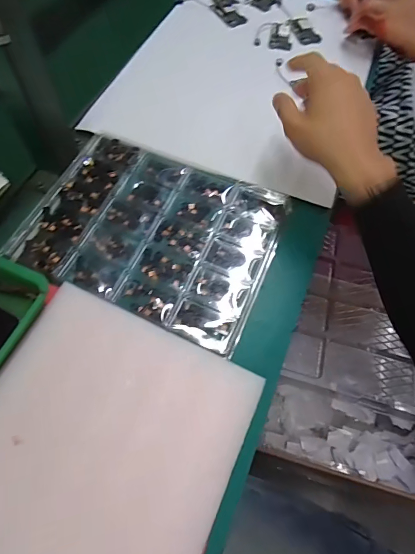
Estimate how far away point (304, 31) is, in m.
0.604
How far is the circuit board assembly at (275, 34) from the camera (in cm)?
59.9
